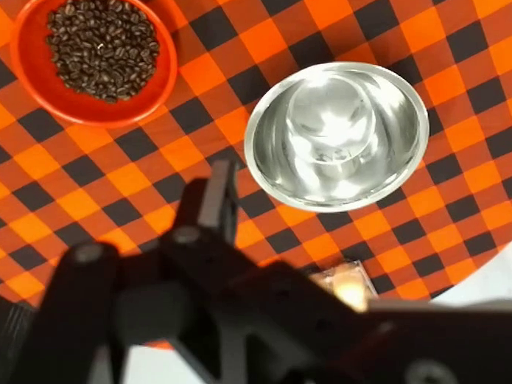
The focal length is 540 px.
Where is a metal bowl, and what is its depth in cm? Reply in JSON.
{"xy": [337, 124], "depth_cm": 65.4}
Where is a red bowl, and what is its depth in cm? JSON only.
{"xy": [76, 106], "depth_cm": 61.5}
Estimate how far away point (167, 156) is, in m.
0.678
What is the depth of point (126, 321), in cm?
10.9
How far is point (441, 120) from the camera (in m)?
0.670
